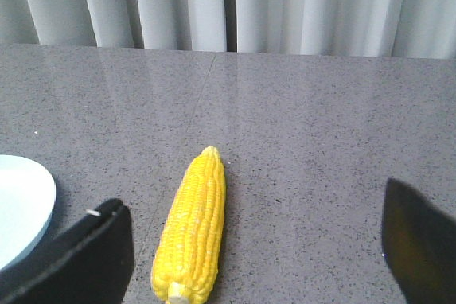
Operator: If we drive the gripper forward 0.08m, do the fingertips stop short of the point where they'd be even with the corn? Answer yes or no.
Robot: Yes.
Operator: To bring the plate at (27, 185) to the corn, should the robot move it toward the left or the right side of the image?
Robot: Right.
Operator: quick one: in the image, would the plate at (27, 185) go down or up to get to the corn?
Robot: Down.
